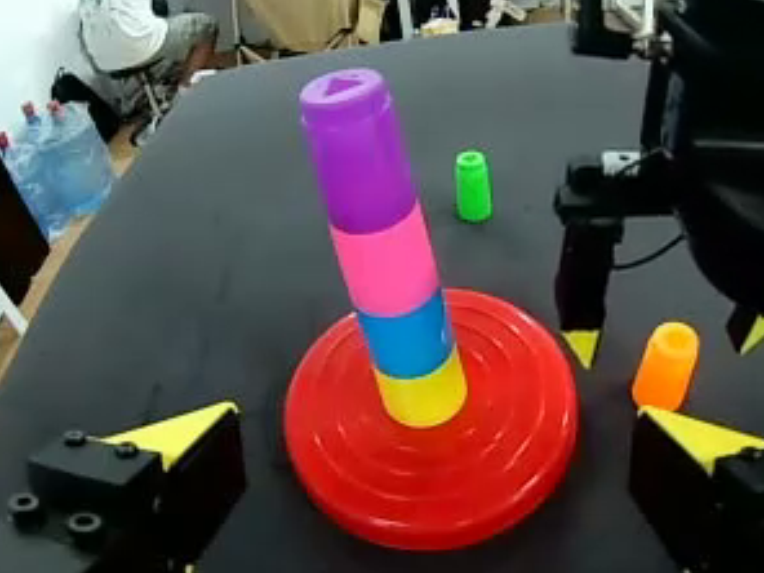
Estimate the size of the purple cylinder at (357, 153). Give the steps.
Actual span: about 6.0 cm
Edges: (337, 73), (378, 231)
Apparent span = sqrt((378 - 337)^2 + (231 - 73)^2) = 163 px
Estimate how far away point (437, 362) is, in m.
0.25
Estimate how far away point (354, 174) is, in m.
0.19
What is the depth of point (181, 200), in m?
0.54
